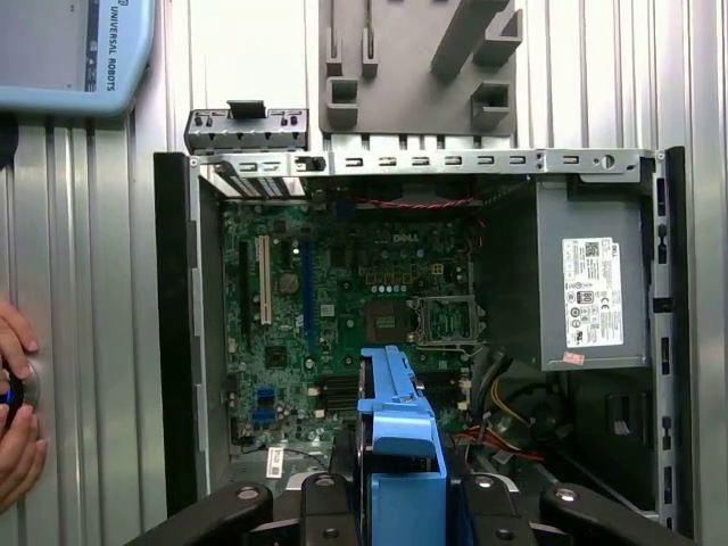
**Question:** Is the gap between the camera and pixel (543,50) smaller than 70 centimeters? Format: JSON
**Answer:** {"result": true}

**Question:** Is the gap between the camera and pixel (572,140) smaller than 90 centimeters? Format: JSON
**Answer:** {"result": true}

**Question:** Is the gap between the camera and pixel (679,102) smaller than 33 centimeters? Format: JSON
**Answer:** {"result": false}

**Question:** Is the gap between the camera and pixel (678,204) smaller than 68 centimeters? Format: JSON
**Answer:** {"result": true}

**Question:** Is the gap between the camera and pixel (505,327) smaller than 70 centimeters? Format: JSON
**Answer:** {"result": true}

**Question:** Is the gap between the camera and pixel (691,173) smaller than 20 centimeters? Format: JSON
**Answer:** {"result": false}

